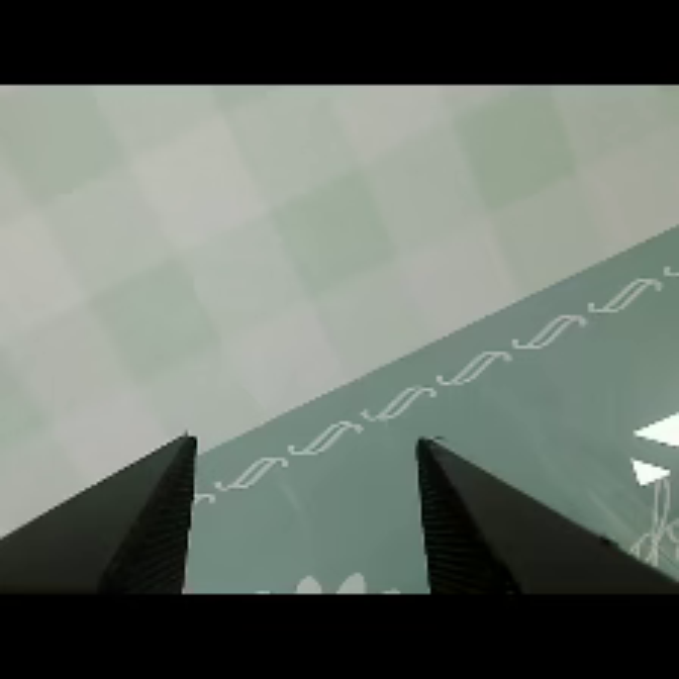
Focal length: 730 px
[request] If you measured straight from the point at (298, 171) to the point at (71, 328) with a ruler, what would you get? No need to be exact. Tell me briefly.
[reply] Around 11 centimeters, point to point.
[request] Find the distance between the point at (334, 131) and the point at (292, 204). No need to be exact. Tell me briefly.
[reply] The distance is about 3 centimeters.
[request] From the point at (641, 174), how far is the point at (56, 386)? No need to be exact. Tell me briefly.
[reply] That's roughly 25 centimeters.
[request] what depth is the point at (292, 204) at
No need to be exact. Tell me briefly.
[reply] About 29 centimeters from the camera.
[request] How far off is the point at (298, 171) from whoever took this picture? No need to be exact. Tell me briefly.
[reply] Close to 28 centimeters.
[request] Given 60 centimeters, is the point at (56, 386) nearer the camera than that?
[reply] Yes.
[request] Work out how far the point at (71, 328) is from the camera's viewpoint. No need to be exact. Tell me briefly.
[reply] It's roughly 29 centimeters from the lens.
